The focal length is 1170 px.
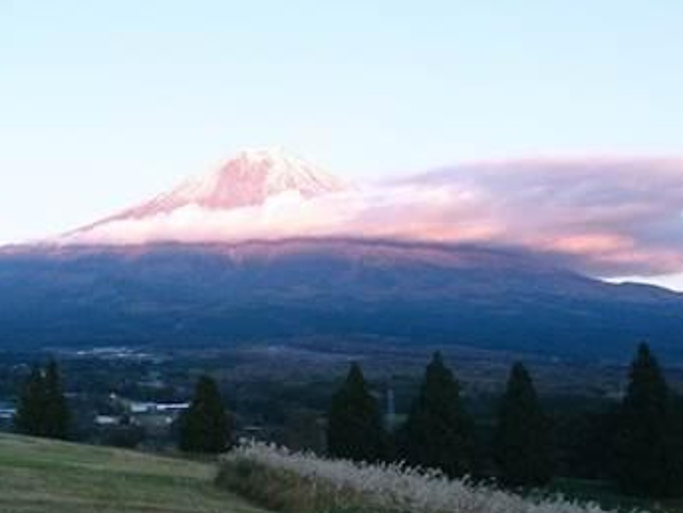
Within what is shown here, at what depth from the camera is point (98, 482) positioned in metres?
19.6

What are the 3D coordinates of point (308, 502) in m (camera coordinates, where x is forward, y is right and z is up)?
(17.60, -0.51, -3.70)

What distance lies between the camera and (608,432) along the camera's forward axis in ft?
188

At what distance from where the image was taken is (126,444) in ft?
180

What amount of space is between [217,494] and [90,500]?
189 inches

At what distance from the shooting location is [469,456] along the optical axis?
51.4 metres

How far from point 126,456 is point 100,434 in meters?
29.7

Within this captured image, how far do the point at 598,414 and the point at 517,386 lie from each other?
9.86m

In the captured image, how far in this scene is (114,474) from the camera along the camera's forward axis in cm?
2207

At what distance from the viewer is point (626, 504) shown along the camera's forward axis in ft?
160

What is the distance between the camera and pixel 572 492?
173 feet

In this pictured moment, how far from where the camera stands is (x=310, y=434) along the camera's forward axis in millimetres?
63435

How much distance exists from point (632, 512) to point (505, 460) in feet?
134

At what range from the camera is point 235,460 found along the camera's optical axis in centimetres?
2481

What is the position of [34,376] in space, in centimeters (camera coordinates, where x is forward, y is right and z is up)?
(5031, -1346, -530)

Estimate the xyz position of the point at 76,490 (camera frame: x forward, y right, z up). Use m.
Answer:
(17.76, -4.10, -3.62)

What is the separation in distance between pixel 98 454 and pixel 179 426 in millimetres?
22270
